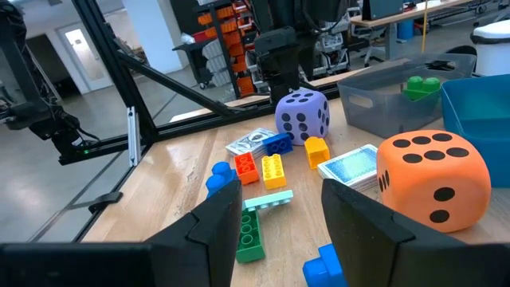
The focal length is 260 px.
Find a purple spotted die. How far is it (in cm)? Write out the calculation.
Position in the image: (301, 114)
Edges: (277, 126), (328, 107)
Span in the image = sqrt((328 - 277)**2 + (126 - 107)**2) = 54 px
True span ~ 9.9 cm
Depth = focal length * true span / span in the image = 260 * 9.9 / 54 = 47.7 cm
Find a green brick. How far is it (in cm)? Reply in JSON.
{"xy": [250, 253], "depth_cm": 27.8}
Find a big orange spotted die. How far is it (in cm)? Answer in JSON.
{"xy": [433, 171], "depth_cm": 22.8}
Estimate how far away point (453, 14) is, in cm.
372.0
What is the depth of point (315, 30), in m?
0.423
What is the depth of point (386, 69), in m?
0.540
